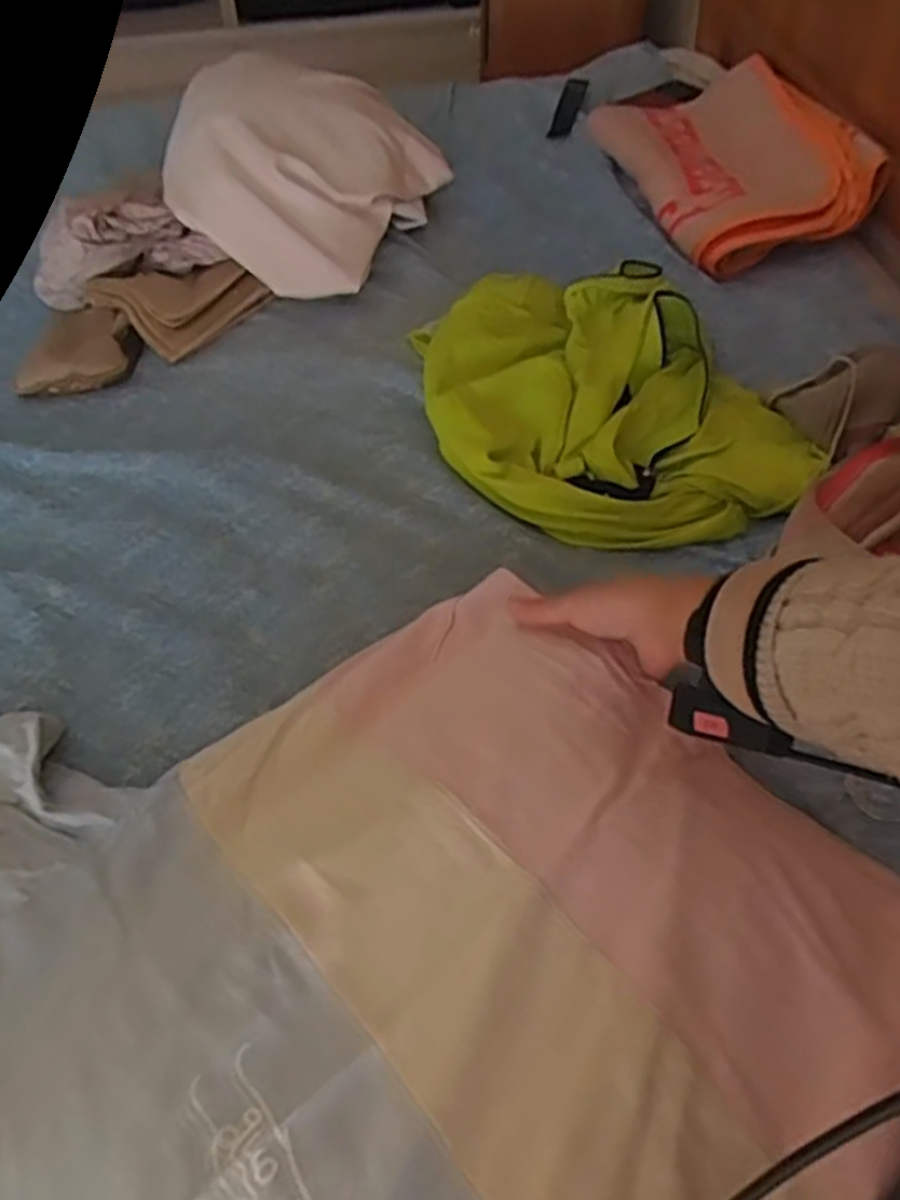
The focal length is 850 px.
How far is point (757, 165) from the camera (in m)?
0.989
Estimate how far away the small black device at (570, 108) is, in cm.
123.9
